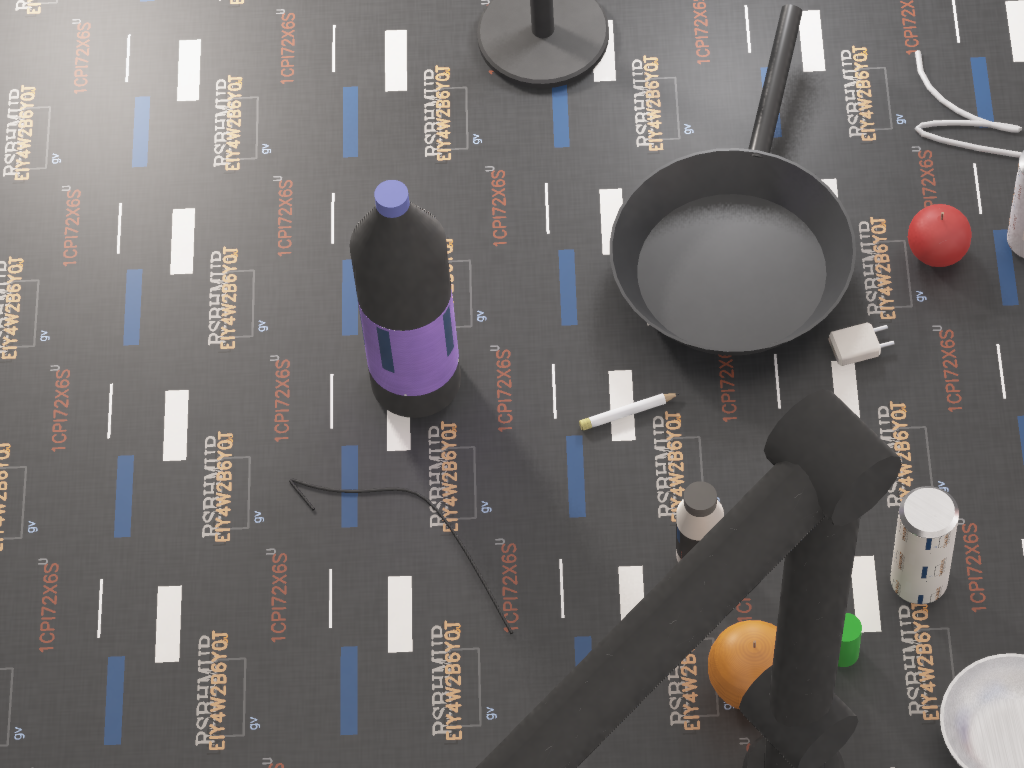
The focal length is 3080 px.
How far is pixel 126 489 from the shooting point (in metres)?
2.94

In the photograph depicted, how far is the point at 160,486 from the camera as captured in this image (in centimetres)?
293.7

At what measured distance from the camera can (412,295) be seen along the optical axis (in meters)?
2.79

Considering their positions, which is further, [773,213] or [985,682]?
[773,213]

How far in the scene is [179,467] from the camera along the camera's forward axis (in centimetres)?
294.7

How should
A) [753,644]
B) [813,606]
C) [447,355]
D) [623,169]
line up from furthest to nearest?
1. [623,169]
2. [447,355]
3. [753,644]
4. [813,606]

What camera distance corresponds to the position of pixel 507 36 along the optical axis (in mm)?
3186

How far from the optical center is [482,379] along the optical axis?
298.4 centimetres

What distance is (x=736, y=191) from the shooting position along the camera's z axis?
3080 mm

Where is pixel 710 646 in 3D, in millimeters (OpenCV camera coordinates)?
(182, 241, 2822)

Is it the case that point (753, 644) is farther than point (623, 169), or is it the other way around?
point (623, 169)

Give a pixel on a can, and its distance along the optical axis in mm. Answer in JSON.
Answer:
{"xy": [924, 544], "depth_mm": 2734}

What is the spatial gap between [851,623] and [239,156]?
82.2 cm

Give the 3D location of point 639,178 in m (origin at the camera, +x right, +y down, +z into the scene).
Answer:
(0.128, -0.207, 3.102)

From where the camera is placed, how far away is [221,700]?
110.80 inches

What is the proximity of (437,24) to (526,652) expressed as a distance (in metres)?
0.74

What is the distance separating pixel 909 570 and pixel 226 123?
871 millimetres

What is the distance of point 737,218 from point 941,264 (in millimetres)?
210
